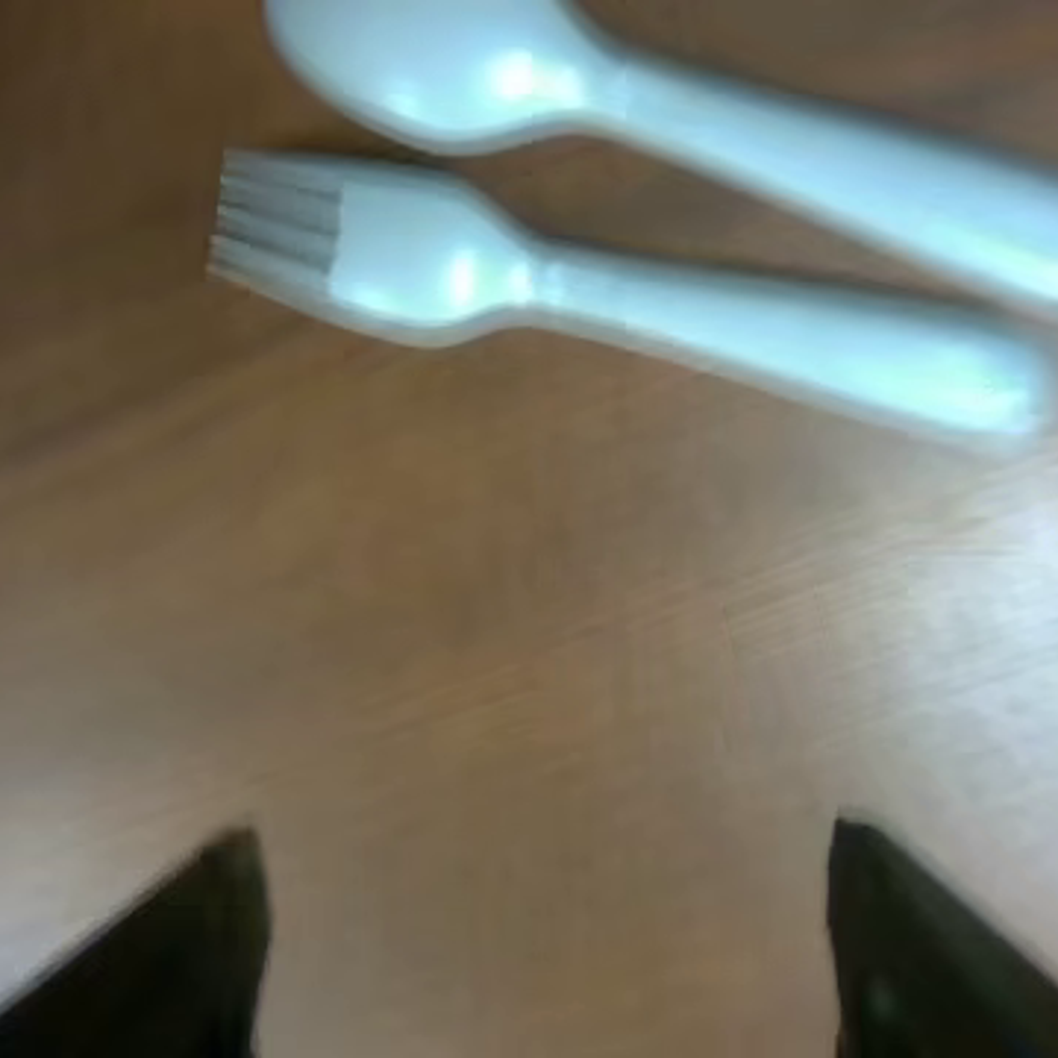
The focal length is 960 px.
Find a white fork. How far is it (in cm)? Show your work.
Location: (365, 239)
Endpoints: (218, 217), (1050, 384)
Apparent size = √((1050 - 218)² + (384 - 217)²) = 849 px
Physical size ≈ 16.1 cm
Depth = focal length × physical size / apparent size = 960 × 16.1 / 849 = 18.2 cm
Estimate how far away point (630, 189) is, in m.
0.170
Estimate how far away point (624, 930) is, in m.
0.233
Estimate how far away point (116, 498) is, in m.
0.188
